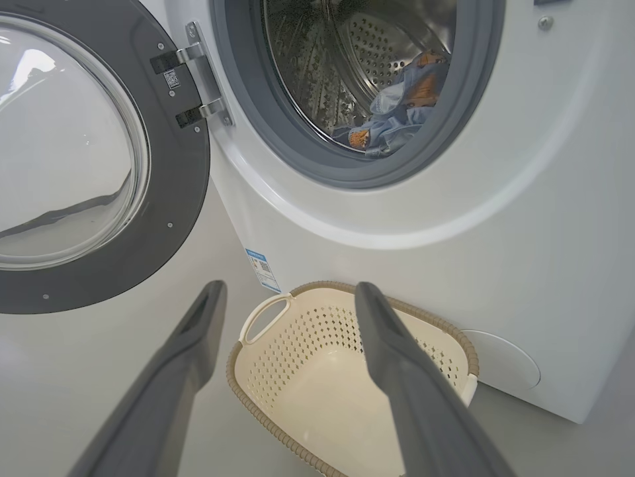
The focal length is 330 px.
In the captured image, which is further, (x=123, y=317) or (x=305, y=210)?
(x=123, y=317)

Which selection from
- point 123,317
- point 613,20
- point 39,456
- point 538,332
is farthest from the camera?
point 123,317

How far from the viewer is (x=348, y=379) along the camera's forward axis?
54.3 centimetres

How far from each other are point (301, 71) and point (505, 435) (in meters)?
0.697

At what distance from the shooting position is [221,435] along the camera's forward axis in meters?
0.485

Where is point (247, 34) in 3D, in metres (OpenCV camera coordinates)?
(-0.097, -0.273, 0.445)

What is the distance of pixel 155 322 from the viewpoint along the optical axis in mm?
741

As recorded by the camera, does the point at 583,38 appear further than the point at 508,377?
No

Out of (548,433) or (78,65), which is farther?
(548,433)

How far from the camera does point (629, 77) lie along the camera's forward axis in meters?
0.217

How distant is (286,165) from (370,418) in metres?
0.402

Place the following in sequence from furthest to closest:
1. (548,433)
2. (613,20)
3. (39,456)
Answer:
(39,456) > (548,433) > (613,20)

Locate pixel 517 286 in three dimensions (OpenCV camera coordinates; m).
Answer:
(0.200, 0.049, 0.346)

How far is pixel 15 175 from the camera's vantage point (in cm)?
36.0

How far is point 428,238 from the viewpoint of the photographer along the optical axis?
1.264 ft

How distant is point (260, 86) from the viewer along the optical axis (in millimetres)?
479

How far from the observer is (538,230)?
0.997 feet

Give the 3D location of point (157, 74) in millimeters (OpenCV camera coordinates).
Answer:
(-216, -220, 426)

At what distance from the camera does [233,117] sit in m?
0.501

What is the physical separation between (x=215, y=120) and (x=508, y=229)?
1.401ft

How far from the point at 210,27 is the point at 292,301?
0.408 meters

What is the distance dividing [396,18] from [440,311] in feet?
1.754

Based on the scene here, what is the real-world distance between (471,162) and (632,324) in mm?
197
